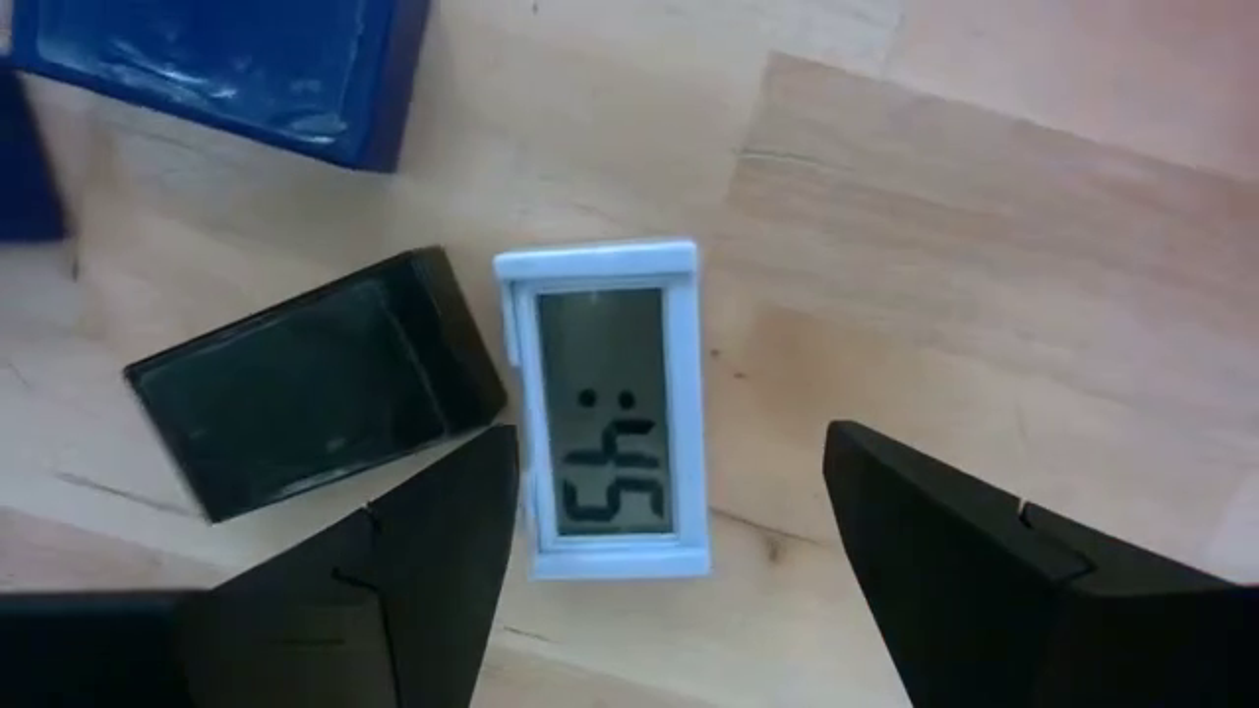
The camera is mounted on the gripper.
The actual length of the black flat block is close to 2.5 in.
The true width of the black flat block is 1.3 in.
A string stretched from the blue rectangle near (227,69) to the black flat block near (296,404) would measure 2.3 in.
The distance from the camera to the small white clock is 4.6 in.
